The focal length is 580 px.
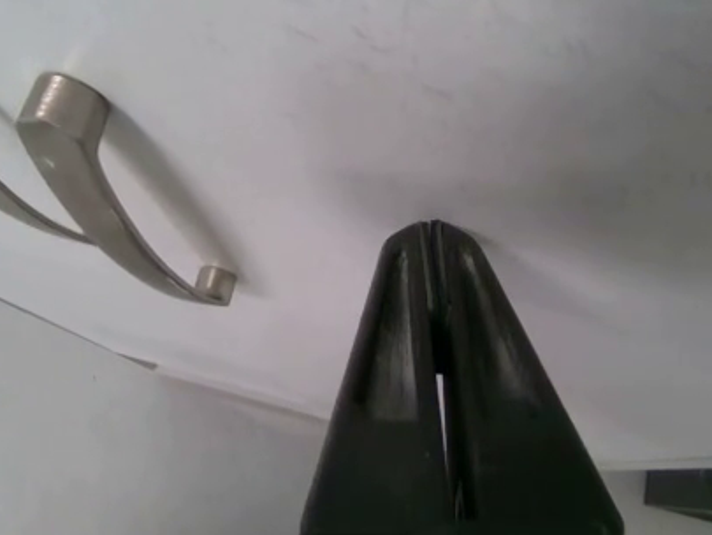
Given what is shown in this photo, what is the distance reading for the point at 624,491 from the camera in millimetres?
819

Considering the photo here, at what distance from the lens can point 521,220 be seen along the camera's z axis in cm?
13.0

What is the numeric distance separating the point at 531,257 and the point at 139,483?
76.3 centimetres

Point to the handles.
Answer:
(88, 189)

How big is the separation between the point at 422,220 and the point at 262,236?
0.069m

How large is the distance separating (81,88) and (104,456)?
767mm

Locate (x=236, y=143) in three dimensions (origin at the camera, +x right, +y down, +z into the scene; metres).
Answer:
(-0.029, -0.030, 0.142)

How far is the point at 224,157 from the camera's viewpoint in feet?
0.495

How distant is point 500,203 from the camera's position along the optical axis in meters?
0.124

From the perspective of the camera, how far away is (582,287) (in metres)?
0.160

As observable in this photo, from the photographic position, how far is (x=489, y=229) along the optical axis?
0.138 meters

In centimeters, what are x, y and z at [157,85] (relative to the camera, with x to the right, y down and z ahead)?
(-4.4, -4.1, 13.1)

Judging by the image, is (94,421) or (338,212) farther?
(94,421)

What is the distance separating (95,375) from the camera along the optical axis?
831 millimetres

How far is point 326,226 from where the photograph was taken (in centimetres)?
17.2

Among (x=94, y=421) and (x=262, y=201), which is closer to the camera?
(x=262, y=201)

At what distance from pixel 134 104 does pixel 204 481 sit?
71.8cm
